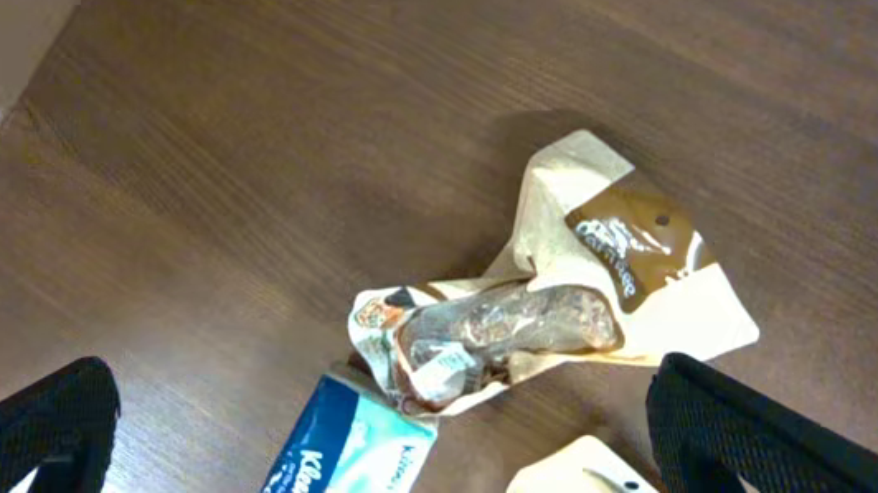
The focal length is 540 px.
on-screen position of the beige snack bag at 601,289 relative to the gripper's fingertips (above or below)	Above
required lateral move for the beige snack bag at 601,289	Right
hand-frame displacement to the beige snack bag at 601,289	Right: 0.114 m; down: 0.105 m; forward: 0.175 m
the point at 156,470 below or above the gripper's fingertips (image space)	Below
